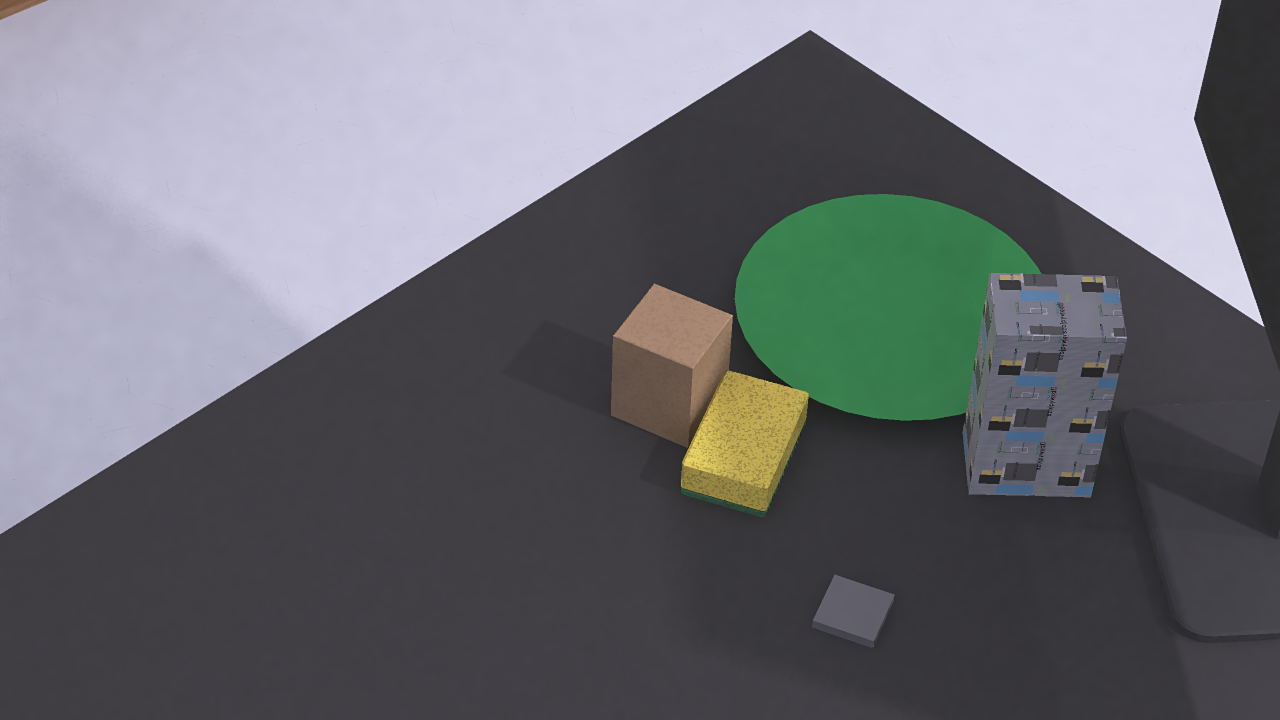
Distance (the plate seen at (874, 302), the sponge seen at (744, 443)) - 0.21 meters
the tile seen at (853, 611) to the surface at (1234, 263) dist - 1.63 meters
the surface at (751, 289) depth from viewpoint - 2.08 meters
